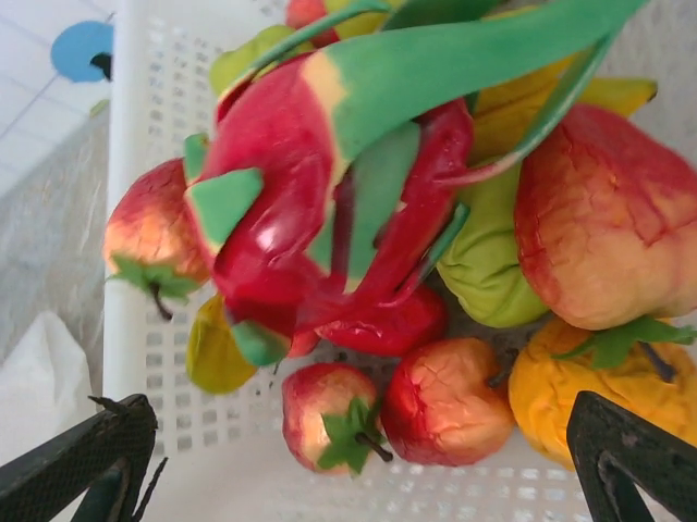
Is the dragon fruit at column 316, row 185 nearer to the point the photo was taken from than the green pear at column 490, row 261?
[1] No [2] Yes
2
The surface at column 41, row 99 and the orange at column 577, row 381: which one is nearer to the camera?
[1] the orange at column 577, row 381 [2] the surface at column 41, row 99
1
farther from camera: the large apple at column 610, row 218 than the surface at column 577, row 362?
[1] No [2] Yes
1
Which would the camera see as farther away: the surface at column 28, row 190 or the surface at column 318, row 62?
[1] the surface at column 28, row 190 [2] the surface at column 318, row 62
1
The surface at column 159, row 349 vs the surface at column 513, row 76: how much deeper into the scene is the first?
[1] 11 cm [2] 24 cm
1
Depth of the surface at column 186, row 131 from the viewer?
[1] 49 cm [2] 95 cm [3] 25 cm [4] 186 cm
3
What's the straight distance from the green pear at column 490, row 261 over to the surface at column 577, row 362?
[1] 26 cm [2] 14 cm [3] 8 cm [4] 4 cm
4
